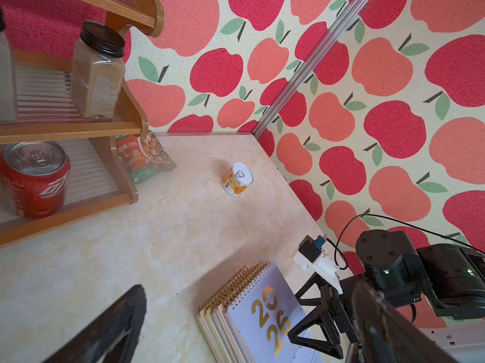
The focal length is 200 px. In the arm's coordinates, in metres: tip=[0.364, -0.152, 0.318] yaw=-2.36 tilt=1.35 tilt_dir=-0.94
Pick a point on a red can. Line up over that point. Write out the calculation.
Red can: at (32, 164)
Spot straight below the gripper: below the image
Gap right in the image ≈ -0.184 m
Gap up in the image ≈ 0.154 m
Image right, in the arm's axes = (cos(yaw), sin(yaw)) = (cos(-2.36), sin(-2.36)) = (-0.710, -0.704)
Image up, in the arm's axes = (-sin(yaw), cos(yaw)) = (0.704, -0.710)
Move = gap right · image right + gap up · image up = -0.184 · (-0.710, -0.704) + 0.154 · (0.704, -0.710) = (0.239, 0.020) m
New position = tip + move = (0.364, -0.152) + (0.239, 0.020) = (0.603, -0.132) m
Distance to move = √(0.239² + 0.020²) = 0.240 m
Lined up before moving (within 0.02 m)? 0.240 ≥ 0.02, so no
